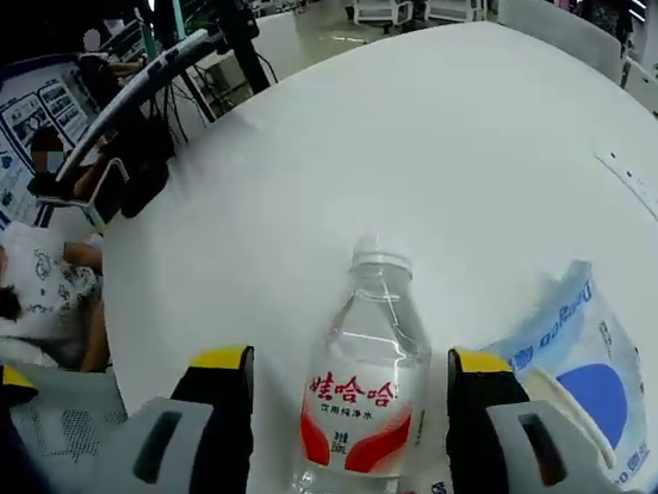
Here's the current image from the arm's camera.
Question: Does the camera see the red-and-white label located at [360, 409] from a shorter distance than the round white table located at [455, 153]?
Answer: yes

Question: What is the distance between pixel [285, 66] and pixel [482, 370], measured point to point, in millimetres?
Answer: 1929 millimetres

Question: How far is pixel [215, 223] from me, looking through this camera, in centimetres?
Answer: 22 centimetres

